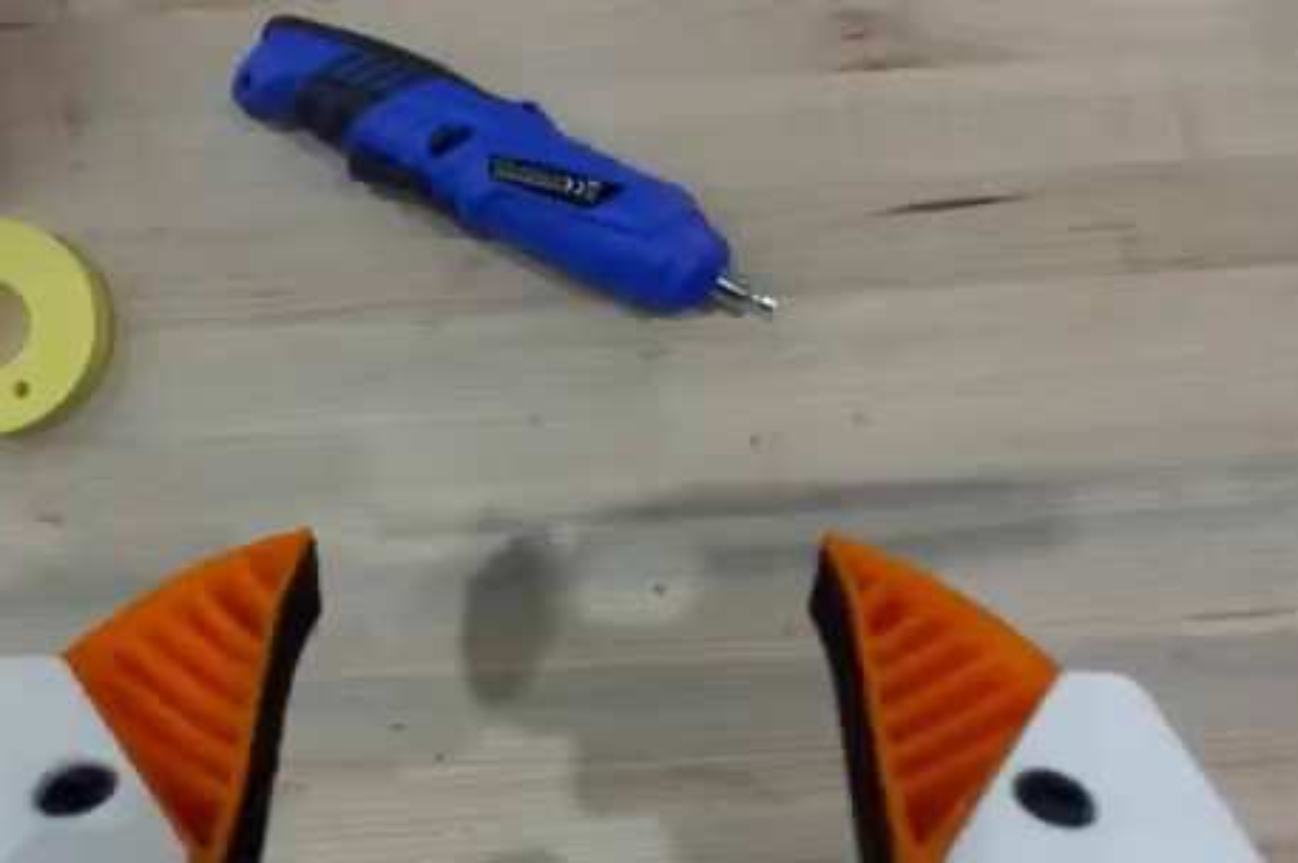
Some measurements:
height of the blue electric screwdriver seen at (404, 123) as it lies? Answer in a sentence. The blue electric screwdriver seen at (404, 123) stands 4 cm high.
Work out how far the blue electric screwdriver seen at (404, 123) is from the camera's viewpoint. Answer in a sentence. Measured from the camera, the blue electric screwdriver seen at (404, 123) is 40 cm away.
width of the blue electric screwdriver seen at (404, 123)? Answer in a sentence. The width across the blue electric screwdriver seen at (404, 123) works out to 5 cm.
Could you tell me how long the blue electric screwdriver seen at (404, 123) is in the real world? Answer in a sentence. Measured along its longest side, the blue electric screwdriver seen at (404, 123) is about 20 cm.
